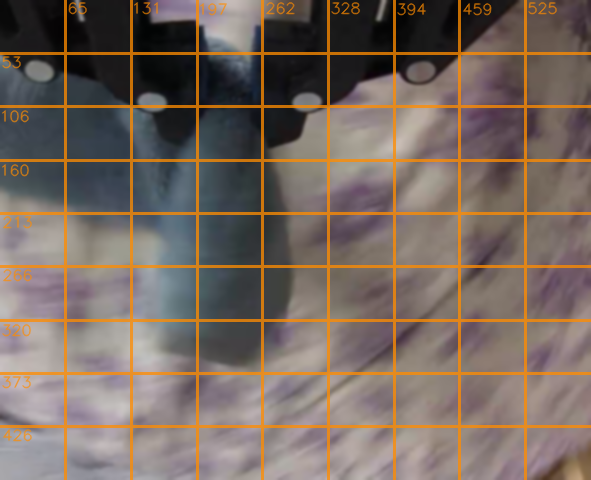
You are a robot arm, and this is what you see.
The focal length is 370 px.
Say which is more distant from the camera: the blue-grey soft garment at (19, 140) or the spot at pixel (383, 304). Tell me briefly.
That's the spot at pixel (383, 304).
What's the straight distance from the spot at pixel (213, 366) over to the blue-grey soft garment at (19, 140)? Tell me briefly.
I get 20.0 centimeters.
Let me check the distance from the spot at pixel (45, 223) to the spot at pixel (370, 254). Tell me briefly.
The distance is about 19.2 centimeters.
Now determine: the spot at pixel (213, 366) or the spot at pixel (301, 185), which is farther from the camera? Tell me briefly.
The spot at pixel (213, 366) is further.
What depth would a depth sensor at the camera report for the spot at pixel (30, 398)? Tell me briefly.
Depth: 26.9 centimeters.
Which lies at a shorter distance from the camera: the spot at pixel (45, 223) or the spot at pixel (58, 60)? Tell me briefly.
The spot at pixel (58, 60) is nearer.
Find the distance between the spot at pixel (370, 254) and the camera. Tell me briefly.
It's 20.5 centimeters away.
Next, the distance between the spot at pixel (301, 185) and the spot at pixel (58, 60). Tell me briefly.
Best guess: 13.2 centimeters.
